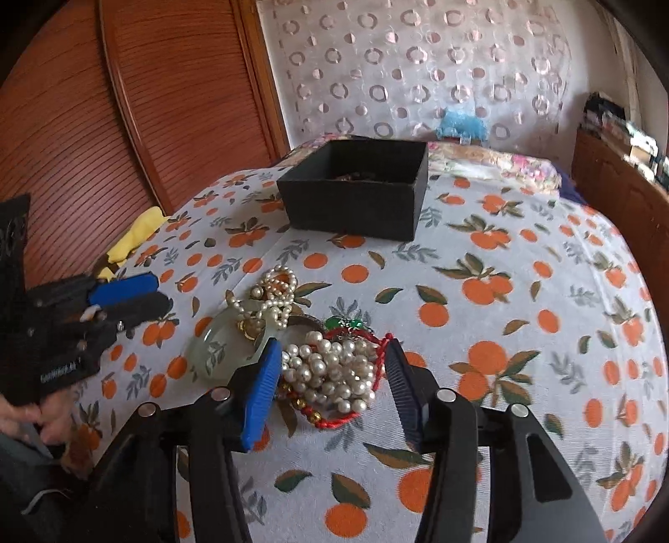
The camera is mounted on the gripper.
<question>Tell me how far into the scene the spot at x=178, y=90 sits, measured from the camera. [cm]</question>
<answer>About 64.5 cm from the camera.</answer>
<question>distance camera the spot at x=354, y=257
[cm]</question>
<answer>Estimated at 22.0 cm.</answer>
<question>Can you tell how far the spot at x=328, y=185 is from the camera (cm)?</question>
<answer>About 20.9 cm.</answer>
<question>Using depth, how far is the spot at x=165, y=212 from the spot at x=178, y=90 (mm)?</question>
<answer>approx 502 mm</answer>
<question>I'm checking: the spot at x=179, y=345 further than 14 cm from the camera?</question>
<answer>Yes</answer>
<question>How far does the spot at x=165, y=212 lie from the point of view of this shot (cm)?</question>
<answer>Looks like 78.6 cm.</answer>
